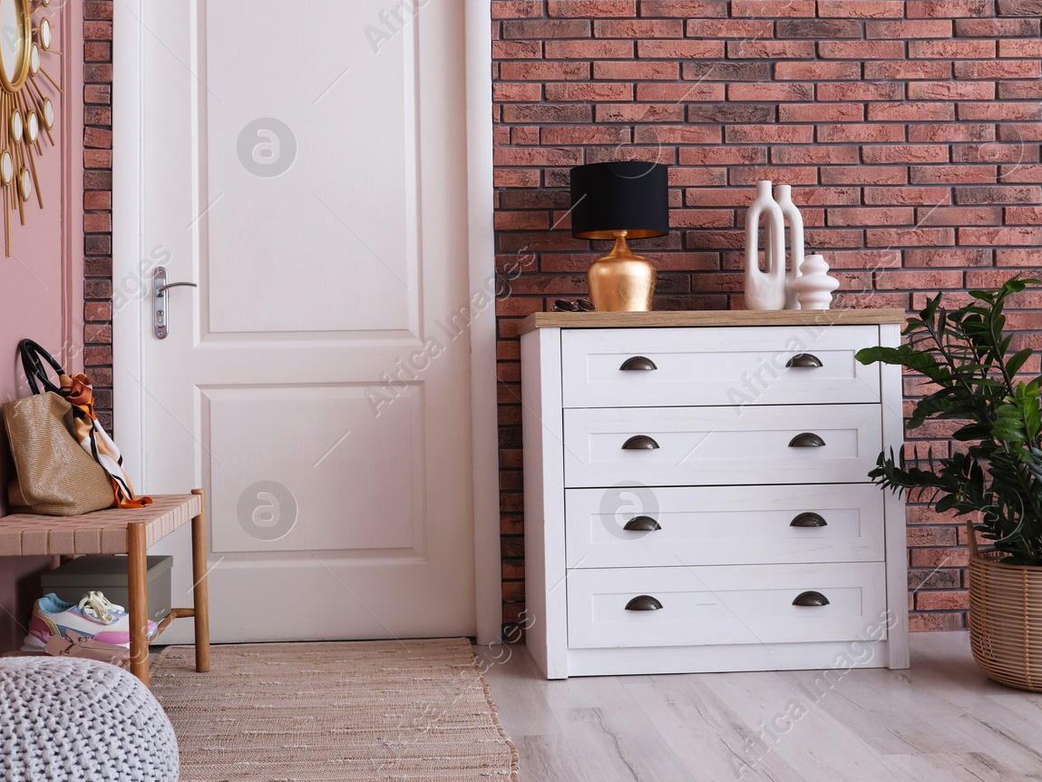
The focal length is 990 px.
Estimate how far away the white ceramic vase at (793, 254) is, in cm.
267.2
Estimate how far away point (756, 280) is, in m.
2.670
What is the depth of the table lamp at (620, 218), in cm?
261.1
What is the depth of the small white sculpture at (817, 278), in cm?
260.2
